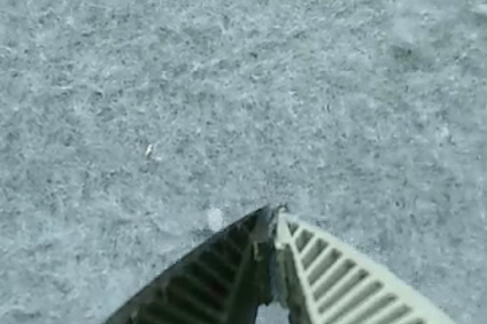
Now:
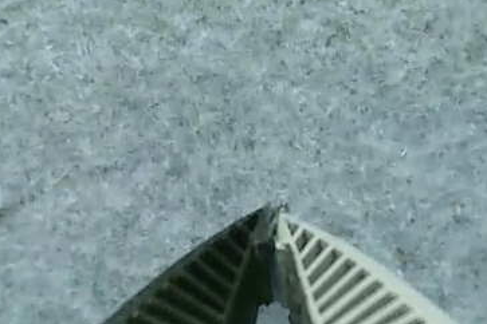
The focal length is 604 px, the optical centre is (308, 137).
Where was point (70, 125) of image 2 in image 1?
[297, 170]
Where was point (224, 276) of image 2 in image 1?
on the gripper
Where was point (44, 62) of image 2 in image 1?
[288, 107]
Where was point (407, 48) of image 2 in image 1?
out of view
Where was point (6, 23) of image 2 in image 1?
[261, 60]
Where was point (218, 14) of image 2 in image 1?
[459, 113]
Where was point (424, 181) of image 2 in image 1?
out of view
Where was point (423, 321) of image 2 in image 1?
on the gripper
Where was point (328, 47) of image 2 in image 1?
out of view
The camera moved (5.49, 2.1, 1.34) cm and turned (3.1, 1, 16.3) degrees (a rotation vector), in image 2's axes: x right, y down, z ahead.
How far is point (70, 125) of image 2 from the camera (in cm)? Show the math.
In image 1: (297, 170)
Lens distortion: small
With the camera's turn undone = (297, 170) rotated by (-3.1, -1, -16.3) degrees = (301, 206)
Parallax in x = 301 − 70 = 231 px
Pixels from centre = 301 − 308 = -7 px
Depth = (focal length × move right − pixels from centre × move ahead) / parallax = (604 × 5.49 − (-7) × 1.34) / 231 = (3315.96 − (-9.38)) / 231 = 3325.34 / 231 = 14.4 cm
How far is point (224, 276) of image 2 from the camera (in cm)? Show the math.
In image 1: it moves with the camera, so can't triangulate
Depth by eye ≈ 10.8 cm
